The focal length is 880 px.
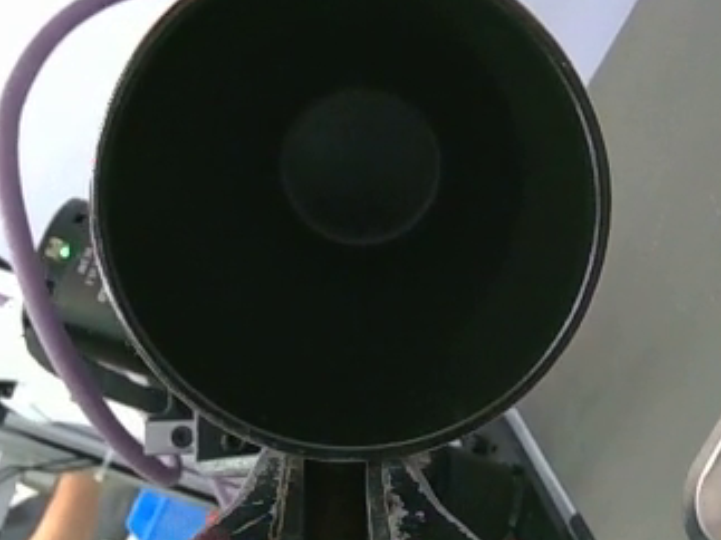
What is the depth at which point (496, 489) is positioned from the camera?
1.796ft

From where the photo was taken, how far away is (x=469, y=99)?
12.9cm

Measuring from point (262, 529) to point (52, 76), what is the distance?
68.2cm

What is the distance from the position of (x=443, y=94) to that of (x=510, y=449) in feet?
1.627

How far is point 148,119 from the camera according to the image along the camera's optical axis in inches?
4.59

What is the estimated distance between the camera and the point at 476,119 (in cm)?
13.1

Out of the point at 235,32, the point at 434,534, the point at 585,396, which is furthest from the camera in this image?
the point at 585,396

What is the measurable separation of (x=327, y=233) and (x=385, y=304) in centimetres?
1.8

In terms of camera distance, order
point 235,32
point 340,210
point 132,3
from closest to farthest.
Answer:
point 235,32 < point 340,210 < point 132,3

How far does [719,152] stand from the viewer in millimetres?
539

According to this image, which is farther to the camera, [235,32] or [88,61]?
[88,61]

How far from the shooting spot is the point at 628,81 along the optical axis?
68.0cm

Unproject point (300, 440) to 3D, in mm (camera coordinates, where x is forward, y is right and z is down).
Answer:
(112, -8, 22)

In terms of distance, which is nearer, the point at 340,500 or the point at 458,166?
the point at 340,500

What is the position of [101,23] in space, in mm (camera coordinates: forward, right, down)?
(699, -203, -193)

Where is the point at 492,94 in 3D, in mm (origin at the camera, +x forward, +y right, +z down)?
(125, 19, -25)

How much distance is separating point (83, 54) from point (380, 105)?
628mm

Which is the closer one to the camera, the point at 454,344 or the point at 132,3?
the point at 454,344

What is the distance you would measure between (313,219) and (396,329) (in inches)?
1.01

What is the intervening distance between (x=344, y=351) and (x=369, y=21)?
0.154 feet

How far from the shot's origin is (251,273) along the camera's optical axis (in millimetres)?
134

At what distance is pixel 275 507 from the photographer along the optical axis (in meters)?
0.103

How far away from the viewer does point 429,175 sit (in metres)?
0.143
